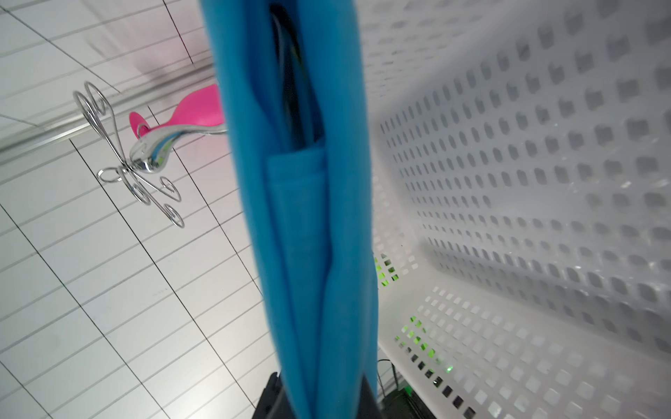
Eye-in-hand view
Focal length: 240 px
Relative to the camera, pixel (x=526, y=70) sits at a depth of 12.1 centimeters.
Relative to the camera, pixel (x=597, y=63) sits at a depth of 9.9 centimeters.
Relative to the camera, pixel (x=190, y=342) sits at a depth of 59.3 centimeters.
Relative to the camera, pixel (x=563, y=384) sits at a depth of 15.4 centimeters.
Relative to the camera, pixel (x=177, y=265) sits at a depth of 57.1 centimeters.
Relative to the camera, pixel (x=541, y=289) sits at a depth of 17.5 centimeters.
